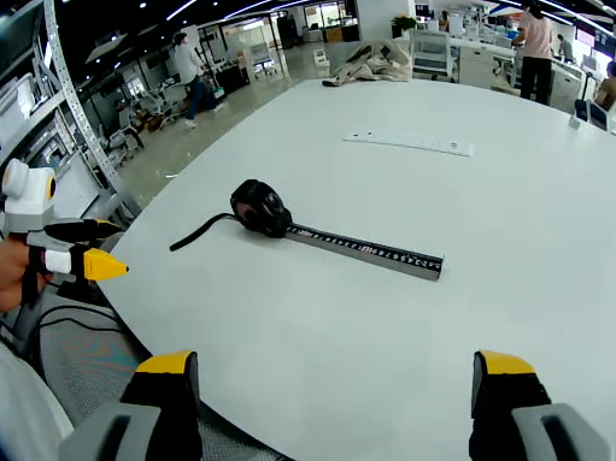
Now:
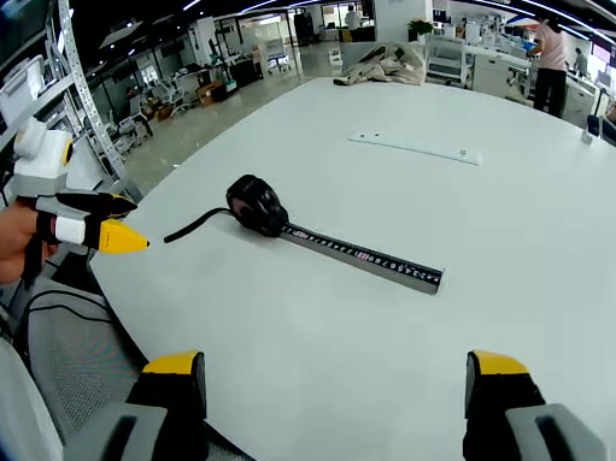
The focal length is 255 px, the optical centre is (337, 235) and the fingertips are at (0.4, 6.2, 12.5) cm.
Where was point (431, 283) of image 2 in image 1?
[433, 270]
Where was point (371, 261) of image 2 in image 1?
[375, 254]
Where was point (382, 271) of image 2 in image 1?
[386, 262]
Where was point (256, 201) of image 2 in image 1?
[260, 204]
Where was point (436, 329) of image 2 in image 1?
[440, 315]
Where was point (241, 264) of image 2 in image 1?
[246, 265]
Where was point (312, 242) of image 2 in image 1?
[317, 240]
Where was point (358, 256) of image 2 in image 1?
[362, 250]
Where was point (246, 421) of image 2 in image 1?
[254, 416]
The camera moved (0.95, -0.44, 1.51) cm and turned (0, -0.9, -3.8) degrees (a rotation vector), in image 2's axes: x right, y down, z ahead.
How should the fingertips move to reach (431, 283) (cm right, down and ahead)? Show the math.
Match in image 1: (433, 270)
Lens distortion: small
Without the rotation = (433, 270) rotated by (0, 0.9, 3.8) degrees = (435, 277)
Shift in y = 277 - 283 = -6 px, too small to triangulate
Estimated depth ≈ 27.9 cm
Right of the camera ≈ 11.0 cm
Down from the camera ≈ 5.5 cm
From the fingertips = (right, down, depth) - fingertips = (11.0, 5.5, 27.9) - (0.4, 6.2, 12.5) = (10.6, -0.7, 15.4) cm
Is that point where the fingertips would close? no
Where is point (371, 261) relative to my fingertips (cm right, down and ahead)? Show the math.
Match in image 1: (375, 254)
Lens distortion: small
Without the rotation = (375, 254) rotated by (0, 0.9, 3.8) degrees = (378, 257)
Shift in x = 378 - 371 = 7 px, too small to triangulate
Estimated depth ≈ 31.5 cm
Right of the camera = (x - centre x) × depth / focal length = (371 - 337) × 31.5 / 255 = 4.2 cm
Down from the camera = (y - centre y) × depth / focal length = (261 - 235) × 31.5 / 255 = 3.2 cm
From the fingertips = (right, down, depth) - fingertips = (4.2, 3.2, 31.5) - (0.4, 6.2, 12.5) = (3.8, -3.0, 19.0) cm
Is that point where the fingertips would close? no
